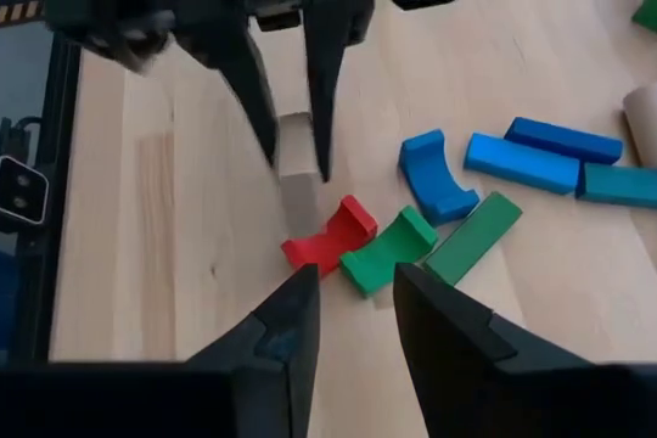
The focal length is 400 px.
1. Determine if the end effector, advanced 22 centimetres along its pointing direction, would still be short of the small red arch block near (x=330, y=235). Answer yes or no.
No
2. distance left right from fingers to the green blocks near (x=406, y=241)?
Right by 5.1 centimetres
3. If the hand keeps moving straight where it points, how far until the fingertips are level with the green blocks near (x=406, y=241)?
15.0 centimetres
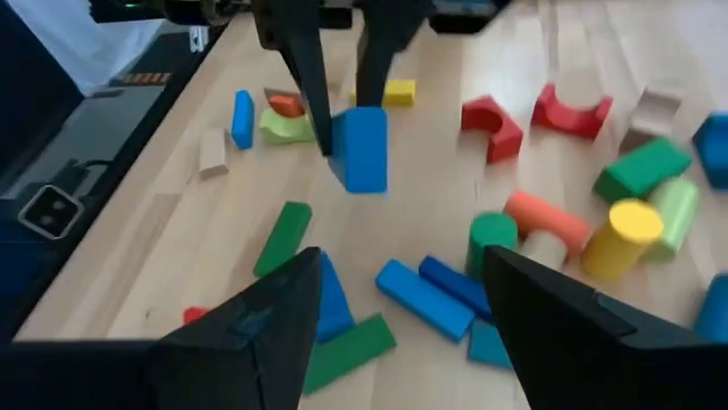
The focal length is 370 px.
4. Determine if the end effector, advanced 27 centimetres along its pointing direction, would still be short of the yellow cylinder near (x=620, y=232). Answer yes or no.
No
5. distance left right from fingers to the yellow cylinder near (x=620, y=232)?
Right by 15.3 centimetres
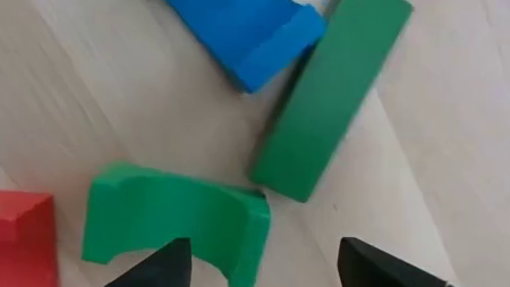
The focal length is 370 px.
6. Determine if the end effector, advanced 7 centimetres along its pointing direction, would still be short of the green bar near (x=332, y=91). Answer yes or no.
No
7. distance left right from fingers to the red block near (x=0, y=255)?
Left by 9.5 centimetres
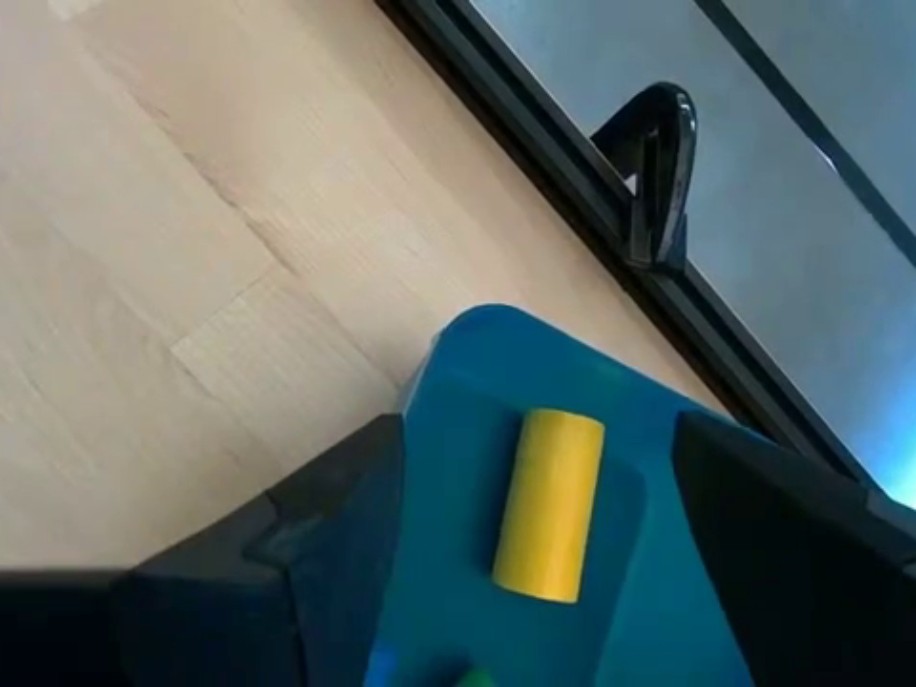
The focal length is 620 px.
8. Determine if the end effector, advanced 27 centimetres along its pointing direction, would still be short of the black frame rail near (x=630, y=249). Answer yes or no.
No
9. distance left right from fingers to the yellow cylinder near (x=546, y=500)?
Right by 1.5 centimetres
